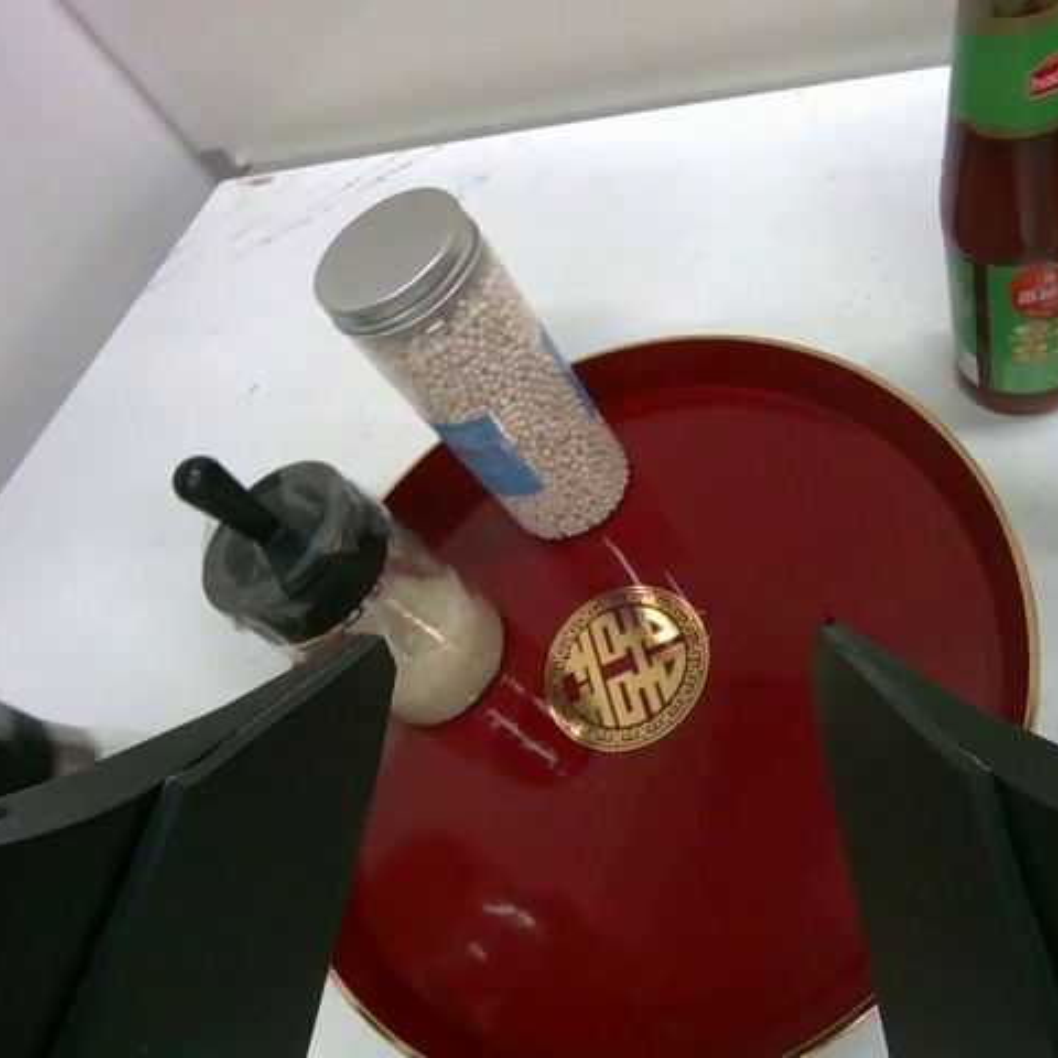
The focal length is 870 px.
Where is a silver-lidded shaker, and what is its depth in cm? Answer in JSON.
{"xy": [411, 281], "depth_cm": 27.1}
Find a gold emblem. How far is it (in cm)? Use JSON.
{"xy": [627, 662], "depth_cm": 34.6}
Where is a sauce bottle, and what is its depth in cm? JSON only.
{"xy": [1028, 166], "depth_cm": 25.0}
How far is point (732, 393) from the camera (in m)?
0.395
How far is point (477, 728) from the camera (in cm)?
35.6
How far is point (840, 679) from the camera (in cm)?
12.9
